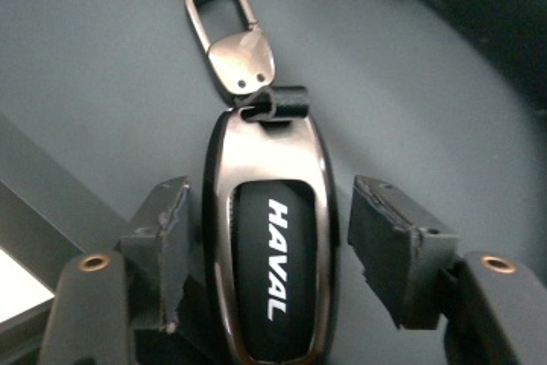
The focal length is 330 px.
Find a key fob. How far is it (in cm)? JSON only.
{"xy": [271, 233], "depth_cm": 8.6}
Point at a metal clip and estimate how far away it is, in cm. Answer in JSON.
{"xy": [239, 53], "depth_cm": 11.5}
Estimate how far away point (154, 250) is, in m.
0.065
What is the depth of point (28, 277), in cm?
11.0
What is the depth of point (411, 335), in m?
0.113
